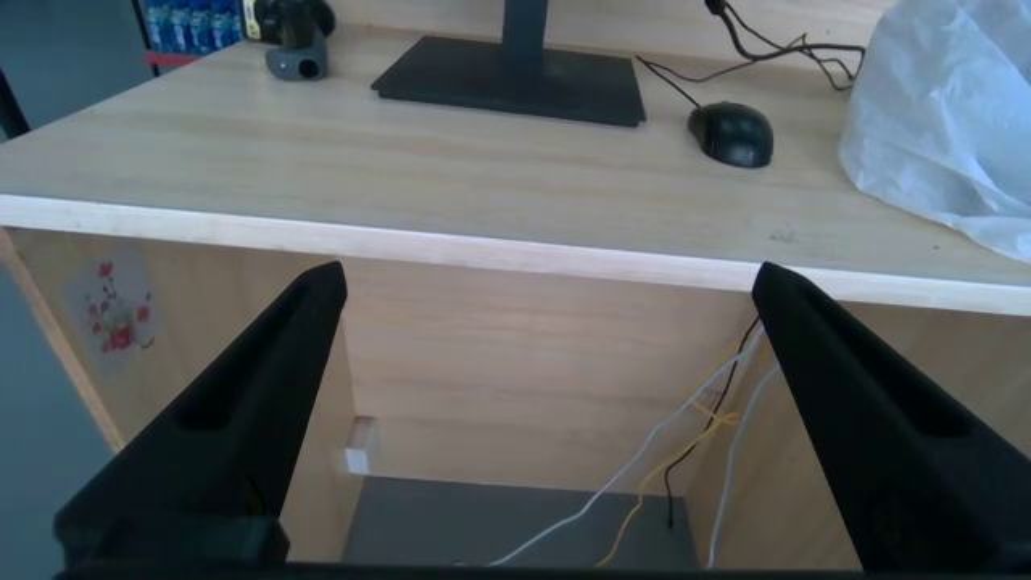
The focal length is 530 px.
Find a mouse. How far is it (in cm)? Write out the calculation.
Pixel: (732, 129)
Edge pixels: (689, 128), (772, 140)
Size in pixels = √((772 − 689)² + (140 − 128)²) = 84 px
Real size ≈ 6.1 cm
Distance from the camera = focal length × real size / size in pixels = 530 × 6.1 / 84 = 38.5 cm
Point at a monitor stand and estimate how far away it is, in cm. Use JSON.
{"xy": [509, 78], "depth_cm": 45.5}
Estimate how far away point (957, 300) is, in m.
0.280
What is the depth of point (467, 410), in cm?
100.8
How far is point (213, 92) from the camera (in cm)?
39.6
